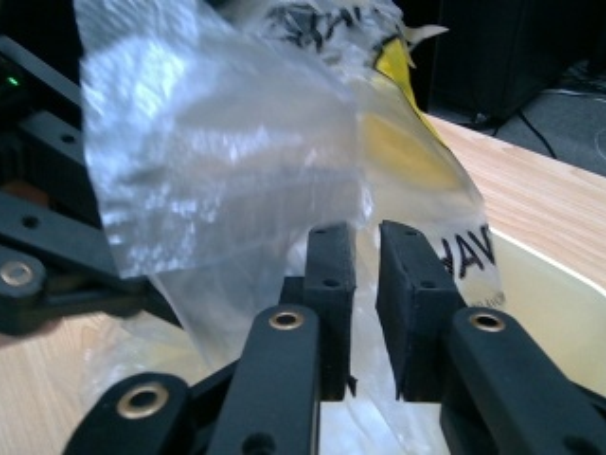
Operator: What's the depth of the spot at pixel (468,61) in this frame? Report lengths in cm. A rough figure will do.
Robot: Approximately 142 cm.
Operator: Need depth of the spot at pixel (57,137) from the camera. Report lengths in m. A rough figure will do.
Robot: Approximately 0.12 m.
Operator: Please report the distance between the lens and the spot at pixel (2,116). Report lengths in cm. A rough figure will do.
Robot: Approximately 11 cm.
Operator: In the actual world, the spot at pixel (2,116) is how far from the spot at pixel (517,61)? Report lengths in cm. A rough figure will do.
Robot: Approximately 162 cm.
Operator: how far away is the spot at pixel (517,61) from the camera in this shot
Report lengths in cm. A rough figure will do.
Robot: Approximately 139 cm.
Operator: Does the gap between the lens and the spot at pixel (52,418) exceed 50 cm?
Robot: No.
